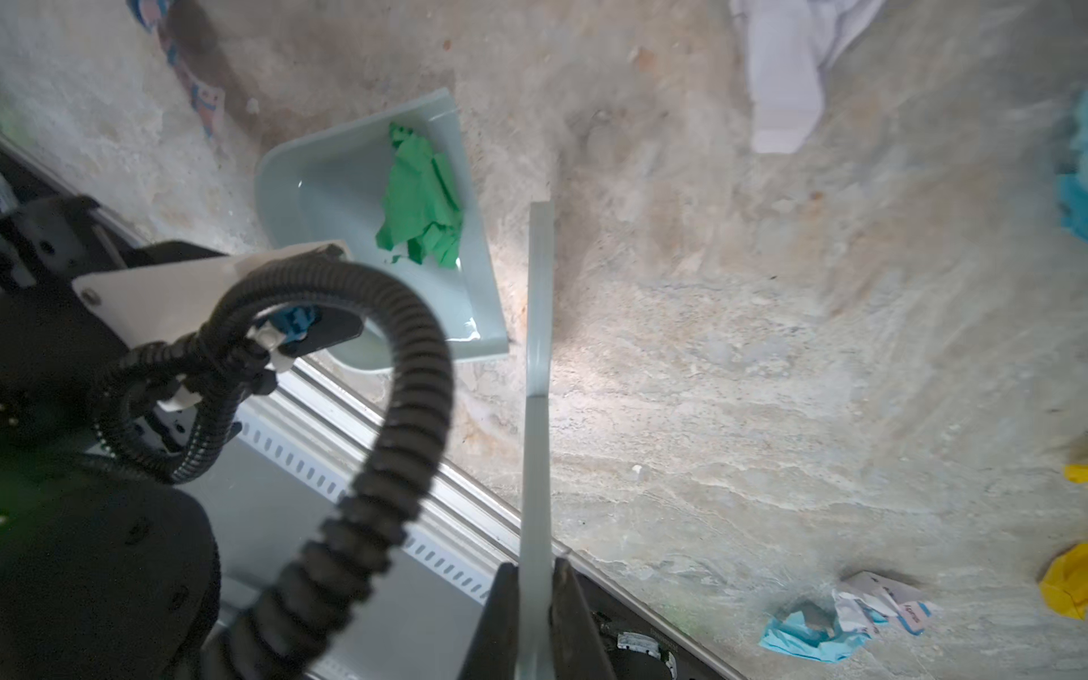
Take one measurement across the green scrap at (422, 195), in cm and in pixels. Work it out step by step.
True size ≈ 3.5 cm
Edges: (386, 191), (457, 200)
Apparent size = sqrt((457 - 386)^2 + (200 - 191)^2) = 72 px
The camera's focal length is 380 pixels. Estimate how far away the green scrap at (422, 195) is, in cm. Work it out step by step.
Distance = focal length * true size / apparent size = 380 * 3.5 / 72 = 18.5 cm
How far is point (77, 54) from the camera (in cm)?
21.6
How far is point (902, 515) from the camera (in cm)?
23.1
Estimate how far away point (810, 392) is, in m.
0.208
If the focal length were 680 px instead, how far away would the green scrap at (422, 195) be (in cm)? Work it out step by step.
Distance = focal length * true size / apparent size = 680 * 3.5 / 72 = 33.1 cm
